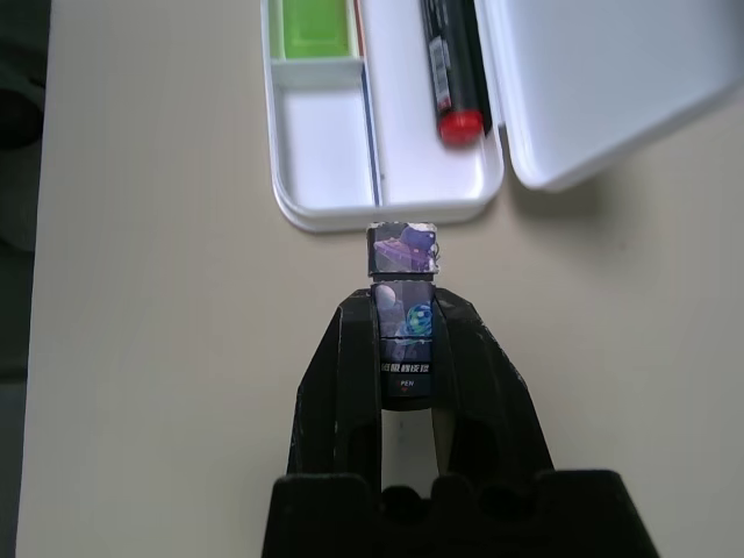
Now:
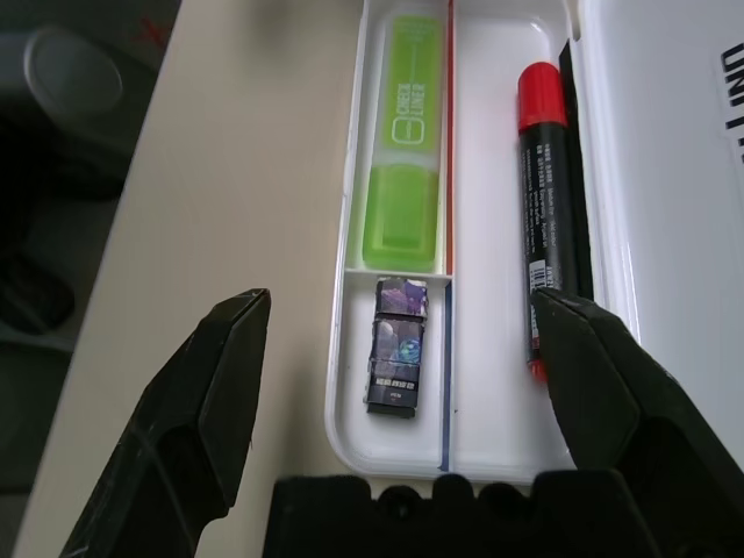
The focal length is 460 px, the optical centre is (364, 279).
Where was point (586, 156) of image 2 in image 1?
out of view
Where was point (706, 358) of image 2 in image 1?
[563, 75]
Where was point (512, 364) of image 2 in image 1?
[424, 129]
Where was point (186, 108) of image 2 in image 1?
out of view
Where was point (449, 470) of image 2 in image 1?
[380, 208]
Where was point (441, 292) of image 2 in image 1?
[357, 81]
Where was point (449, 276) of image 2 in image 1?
[361, 58]
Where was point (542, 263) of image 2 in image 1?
[439, 39]
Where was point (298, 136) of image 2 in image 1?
out of view
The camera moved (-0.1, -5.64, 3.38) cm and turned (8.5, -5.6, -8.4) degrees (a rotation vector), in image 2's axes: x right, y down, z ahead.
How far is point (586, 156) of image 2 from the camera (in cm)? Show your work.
In image 1: out of view, so can't triangulate
Depth by eye ~ 16.6 cm
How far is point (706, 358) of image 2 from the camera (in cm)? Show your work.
In image 1: (563, 75)
Lens distortion: small
With the camera's turn undone = (563, 75) rotated by (-8.5, 5.6, 8.4) degrees = (631, 178)
Parallax in y = 178 - 358 = -180 px
Pixels from centre = 178 - 279 = -101 px
Depth = (focal length * move down - pixels from centre * move ahead) / parallax = (460 * (-5.64) - (-101) * 3.38) / (-180) = (-2594.4 - (-341.38)) / (-180) = -2253.02 / (-180) = 12.5 cm
